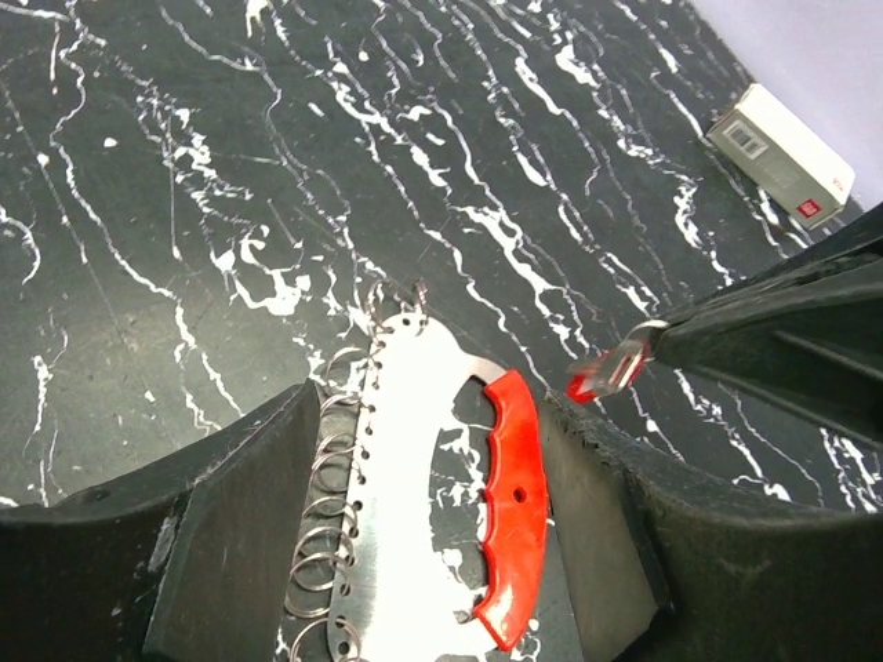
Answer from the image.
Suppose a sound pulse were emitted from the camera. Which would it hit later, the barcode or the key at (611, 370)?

the barcode

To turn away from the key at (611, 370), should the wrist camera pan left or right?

left

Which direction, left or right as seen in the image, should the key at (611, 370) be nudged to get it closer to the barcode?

right

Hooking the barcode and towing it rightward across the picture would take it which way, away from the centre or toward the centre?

away from the centre

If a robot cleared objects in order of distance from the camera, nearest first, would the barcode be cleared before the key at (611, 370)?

no

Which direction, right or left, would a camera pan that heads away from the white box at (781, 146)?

left

